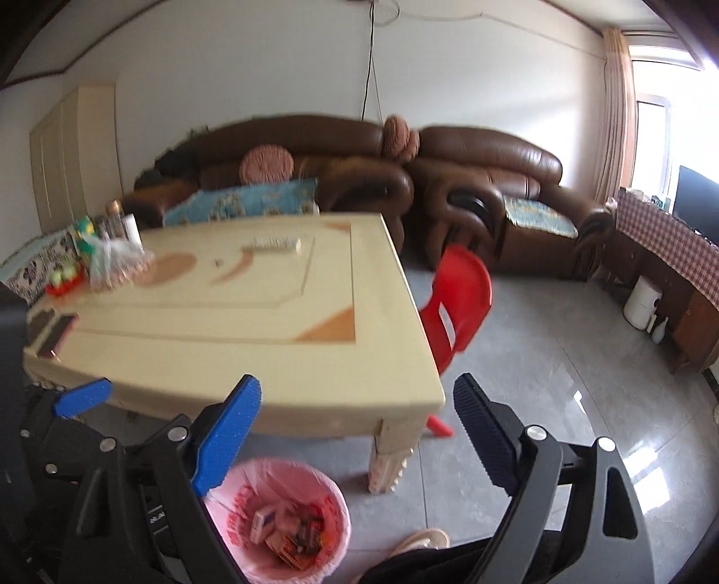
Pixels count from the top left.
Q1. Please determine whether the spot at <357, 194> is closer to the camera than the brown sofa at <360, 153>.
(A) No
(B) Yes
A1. B

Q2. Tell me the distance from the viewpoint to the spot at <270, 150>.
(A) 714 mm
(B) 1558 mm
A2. B

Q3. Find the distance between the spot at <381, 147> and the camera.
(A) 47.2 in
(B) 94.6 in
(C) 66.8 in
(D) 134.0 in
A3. C

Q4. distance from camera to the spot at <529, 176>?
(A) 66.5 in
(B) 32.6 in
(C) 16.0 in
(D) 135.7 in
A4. A

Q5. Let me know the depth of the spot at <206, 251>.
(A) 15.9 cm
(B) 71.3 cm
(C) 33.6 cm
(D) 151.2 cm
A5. B

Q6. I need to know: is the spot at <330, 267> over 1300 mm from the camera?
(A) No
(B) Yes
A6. A

